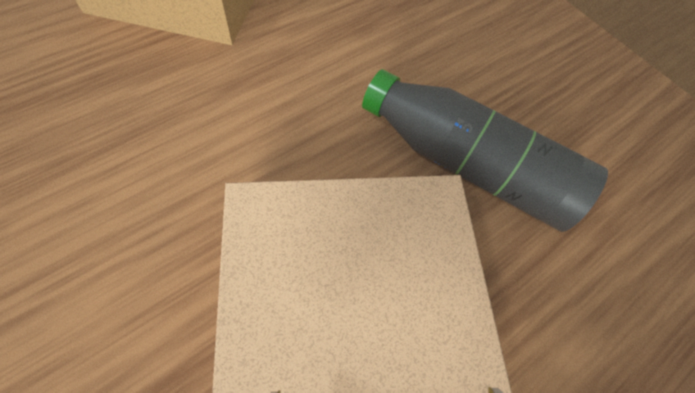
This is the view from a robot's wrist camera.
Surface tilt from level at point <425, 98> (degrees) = 22
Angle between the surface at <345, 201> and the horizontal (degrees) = 0
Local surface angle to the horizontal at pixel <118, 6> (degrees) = 90
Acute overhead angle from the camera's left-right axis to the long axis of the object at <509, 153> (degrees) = 32
